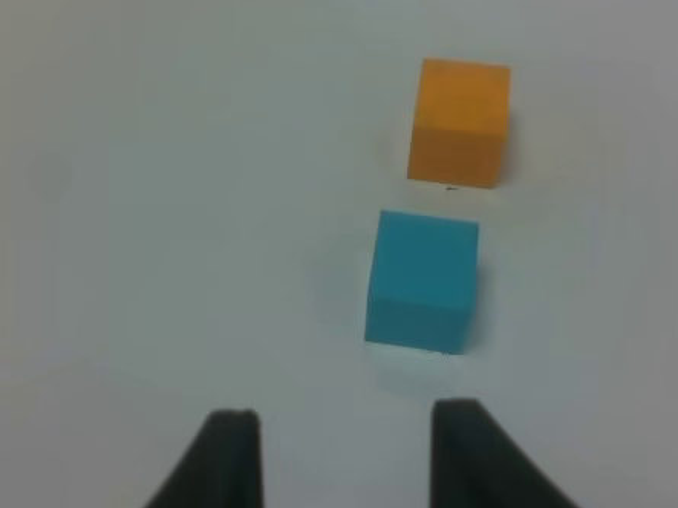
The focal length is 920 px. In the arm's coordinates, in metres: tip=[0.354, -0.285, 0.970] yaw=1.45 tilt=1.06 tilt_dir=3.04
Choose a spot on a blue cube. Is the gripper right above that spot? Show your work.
Blue cube: at (423, 279)
Where the gripper would land: below the image
Error right in the image ≈ 0.035 m
Error up in the image ≈ 0.153 m
Image right, in the arm's axes = (cos(yaw), sin(yaw)) = (cos(1.45), sin(1.45)) = (0.121, 0.993)
Image up, in the arm's axes = (-sin(yaw), cos(yaw)) = (-0.993, 0.121)
Move = error right × image right + error up × image up = 0.035 × (0.121, 0.993) + 0.153 × (-0.993, 0.121) = (-0.148, 0.053) m
New position = tip + move = (0.354, -0.285) + (-0.148, 0.053) = (0.206, -0.232) m
Distance to move = √((-0.148)² + 0.053²) = 0.157 m
Lined up (within 0.02 m)? 0.157 ≥ 0.02, so no
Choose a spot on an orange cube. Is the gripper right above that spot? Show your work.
Orange cube: at (461, 120)
Where the gripper would land: below the image
Error right in the image ≈ 0.059 m
Error up in the image ≈ 0.234 m
Image right, in the arm's axes = (cos(yaw), sin(yaw)) = (cos(1.45), sin(1.45)) = (0.121, 0.993)
Image up, in the arm's axes = (-sin(yaw), cos(yaw)) = (-0.993, 0.121)
Move = error right × image right + error up × image up = 0.059 × (0.121, 0.993) + 0.234 × (-0.993, 0.121) = (-0.225, 0.087) m
New position = tip + move = (0.354, -0.285) + (-0.225, 0.087) = (0.129, -0.198) m
Distance to move = √((-0.225)² + 0.087²) = 0.241 m
Lined up (within 0.02 m)? 0.241 ≥ 0.02, so no
